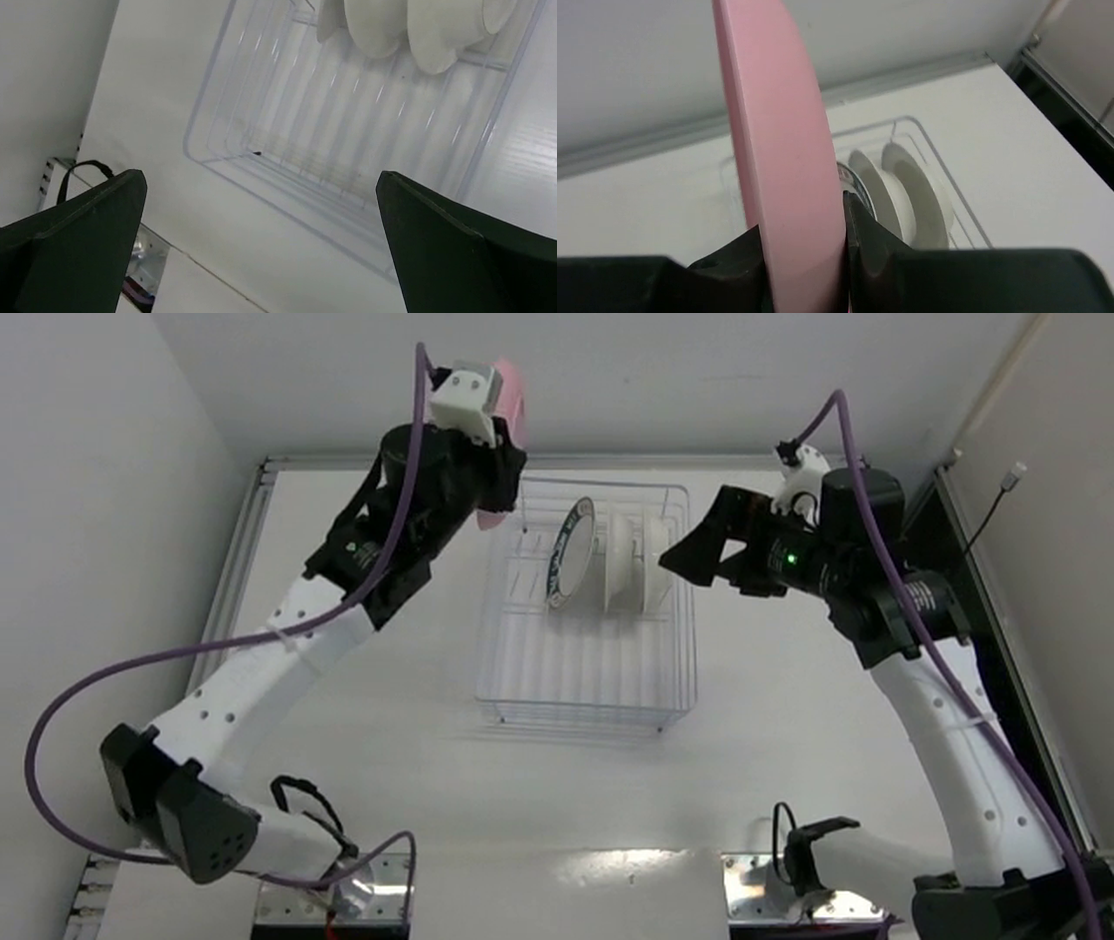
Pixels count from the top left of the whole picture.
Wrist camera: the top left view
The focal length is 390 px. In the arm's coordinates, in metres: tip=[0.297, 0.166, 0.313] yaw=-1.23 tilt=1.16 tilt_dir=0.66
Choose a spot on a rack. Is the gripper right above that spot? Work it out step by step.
Rack: pixel (228, 80)
Where the gripper would land: (441, 192)
Gap right in the picture ≈ -0.279 m
Gap up in the picture ≈ 0.173 m
Picture right, in the arm's axes = (cos(yaw), sin(yaw)) = (cos(-1.23), sin(-1.23)) = (0.334, -0.942)
Picture up, in the arm's axes = (-sin(yaw), cos(yaw)) = (0.942, 0.334)
Move = gap right × picture right + gap up × picture up = -0.279 × (0.334, -0.942) + 0.173 × (0.942, 0.334) = (0.070, 0.321) m
Goal = tip + move = (0.297, 0.166) + (0.070, 0.321) = (0.367, 0.487) m
Distance to move = √(0.070² + 0.321²) = 0.329 m
Lined up (within 0.02 m)? 0.329 ≥ 0.02, so no
